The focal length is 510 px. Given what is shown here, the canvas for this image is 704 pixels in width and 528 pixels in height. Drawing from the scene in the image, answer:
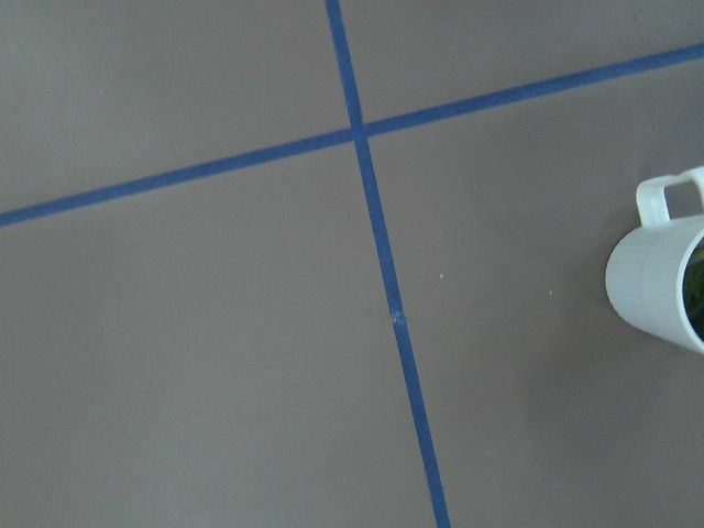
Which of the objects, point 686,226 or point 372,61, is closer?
point 686,226

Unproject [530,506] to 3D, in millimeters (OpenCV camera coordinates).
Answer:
(130, 175, 373)

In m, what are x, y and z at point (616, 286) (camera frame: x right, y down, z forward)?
(0.180, 0.013, 0.349)

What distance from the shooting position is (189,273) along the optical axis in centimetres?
38.1

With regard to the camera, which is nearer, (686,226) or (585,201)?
(686,226)

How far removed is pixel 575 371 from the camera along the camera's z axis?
1.213ft

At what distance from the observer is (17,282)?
1.276 ft

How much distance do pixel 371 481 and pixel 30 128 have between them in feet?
1.206

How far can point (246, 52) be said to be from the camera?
37.3cm

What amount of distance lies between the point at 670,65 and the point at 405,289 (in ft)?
0.802

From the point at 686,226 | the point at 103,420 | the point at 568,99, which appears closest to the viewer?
the point at 686,226

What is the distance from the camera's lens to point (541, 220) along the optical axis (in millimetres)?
367

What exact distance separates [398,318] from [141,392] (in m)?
0.202

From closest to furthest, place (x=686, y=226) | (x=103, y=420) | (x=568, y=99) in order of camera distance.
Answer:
(x=686, y=226)
(x=568, y=99)
(x=103, y=420)

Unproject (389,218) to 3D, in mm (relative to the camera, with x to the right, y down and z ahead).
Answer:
(27, -35, 372)

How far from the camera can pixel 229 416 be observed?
0.383m

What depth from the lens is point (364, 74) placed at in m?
0.369

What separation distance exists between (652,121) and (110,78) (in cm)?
39.4

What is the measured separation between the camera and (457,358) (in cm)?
37.3

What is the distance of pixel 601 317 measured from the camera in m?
0.368

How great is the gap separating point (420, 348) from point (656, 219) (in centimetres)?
18.4

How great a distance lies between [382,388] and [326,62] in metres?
0.241
